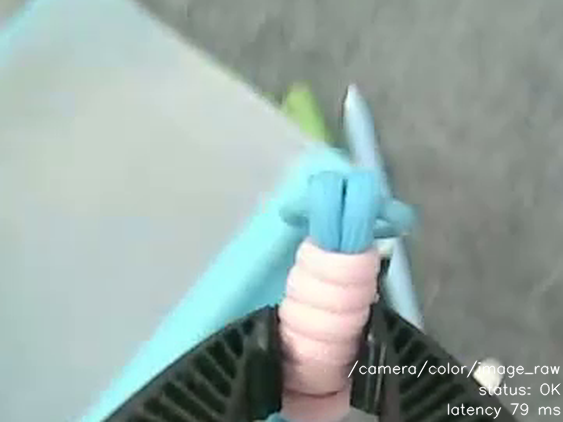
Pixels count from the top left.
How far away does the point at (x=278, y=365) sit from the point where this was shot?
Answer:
122 mm.
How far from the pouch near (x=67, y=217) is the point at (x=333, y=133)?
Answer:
116 mm.
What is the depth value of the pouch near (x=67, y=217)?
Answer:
297 mm.
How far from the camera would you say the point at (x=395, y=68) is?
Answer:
320 mm.
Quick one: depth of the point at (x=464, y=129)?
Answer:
312 mm.
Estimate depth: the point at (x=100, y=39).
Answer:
322 mm.
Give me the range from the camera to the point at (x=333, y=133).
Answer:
312 mm.
